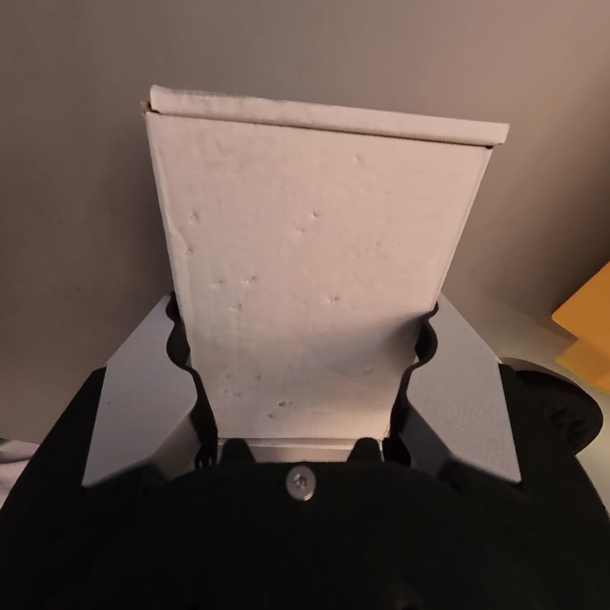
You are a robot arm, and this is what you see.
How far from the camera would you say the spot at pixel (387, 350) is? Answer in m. 0.116 m
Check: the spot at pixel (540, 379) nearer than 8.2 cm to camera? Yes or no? No
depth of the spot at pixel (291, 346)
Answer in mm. 112 mm
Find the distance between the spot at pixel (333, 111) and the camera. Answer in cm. 7.1 cm
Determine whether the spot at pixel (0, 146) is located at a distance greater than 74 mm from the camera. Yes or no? Yes
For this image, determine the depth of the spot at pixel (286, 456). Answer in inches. 9.3 in
